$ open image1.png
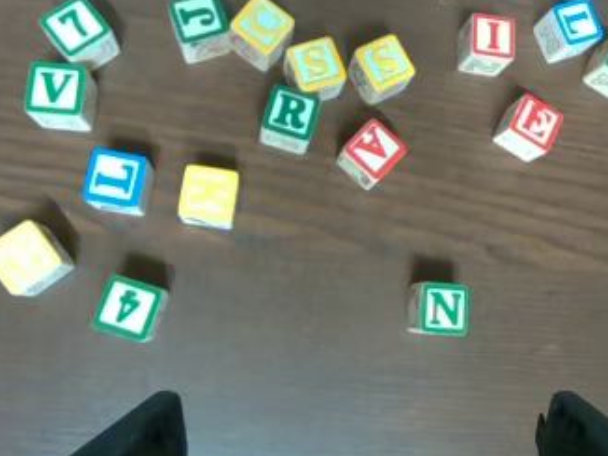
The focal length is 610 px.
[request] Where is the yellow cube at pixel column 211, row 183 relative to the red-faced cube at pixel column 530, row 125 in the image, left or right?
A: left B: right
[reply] A
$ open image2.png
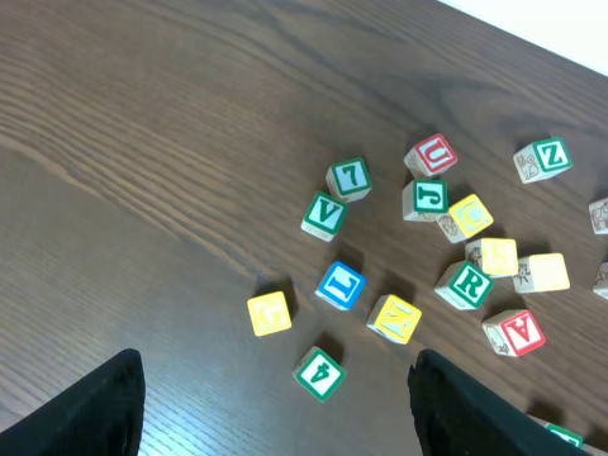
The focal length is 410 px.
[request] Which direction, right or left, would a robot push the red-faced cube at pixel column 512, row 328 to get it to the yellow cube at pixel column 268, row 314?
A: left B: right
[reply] A
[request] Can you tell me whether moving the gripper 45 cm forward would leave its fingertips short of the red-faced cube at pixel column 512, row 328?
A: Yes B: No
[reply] B
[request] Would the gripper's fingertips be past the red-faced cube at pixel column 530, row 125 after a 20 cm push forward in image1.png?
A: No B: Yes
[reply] A
